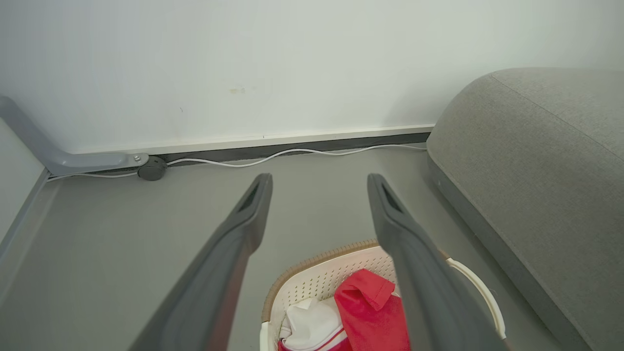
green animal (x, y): Not in this picture.
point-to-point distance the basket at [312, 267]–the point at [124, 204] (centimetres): 40.6
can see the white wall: Y.
